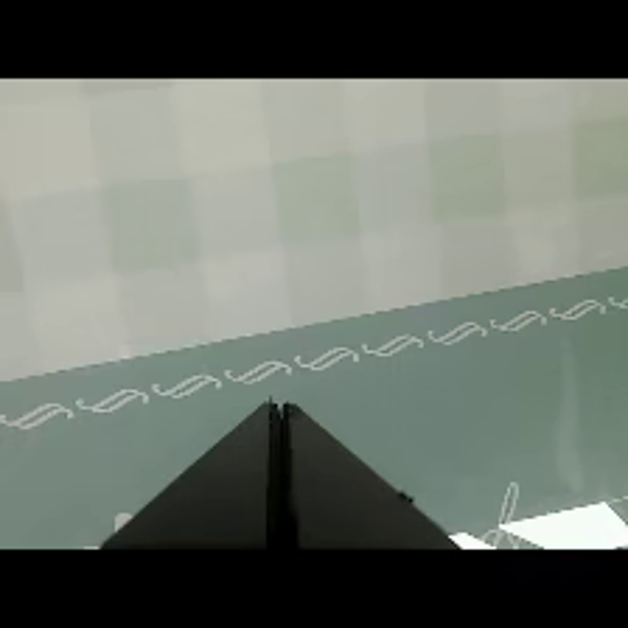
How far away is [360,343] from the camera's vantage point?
1.094 ft

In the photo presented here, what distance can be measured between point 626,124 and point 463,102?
9.1 cm

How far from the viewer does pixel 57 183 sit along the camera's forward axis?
292 mm

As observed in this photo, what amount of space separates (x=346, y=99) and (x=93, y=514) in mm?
228

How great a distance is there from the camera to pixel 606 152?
0.346 meters

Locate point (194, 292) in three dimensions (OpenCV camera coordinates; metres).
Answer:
(-0.045, -0.015, 0.312)

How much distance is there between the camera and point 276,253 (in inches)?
12.49

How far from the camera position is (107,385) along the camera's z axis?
1.016 feet

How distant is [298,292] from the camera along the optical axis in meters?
0.323

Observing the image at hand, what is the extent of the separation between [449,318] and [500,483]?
0.097 m

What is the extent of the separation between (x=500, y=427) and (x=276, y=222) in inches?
6.39

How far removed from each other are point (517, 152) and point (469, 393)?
0.125 m

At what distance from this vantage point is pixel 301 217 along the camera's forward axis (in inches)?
12.48

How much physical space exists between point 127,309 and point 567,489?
25.7 centimetres

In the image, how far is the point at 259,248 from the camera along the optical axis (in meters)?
0.315

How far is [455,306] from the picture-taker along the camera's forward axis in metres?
0.342

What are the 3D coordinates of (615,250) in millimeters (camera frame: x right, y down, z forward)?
(171, -39, 356)

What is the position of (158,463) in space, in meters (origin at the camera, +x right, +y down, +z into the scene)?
(-0.064, 0.066, 0.320)
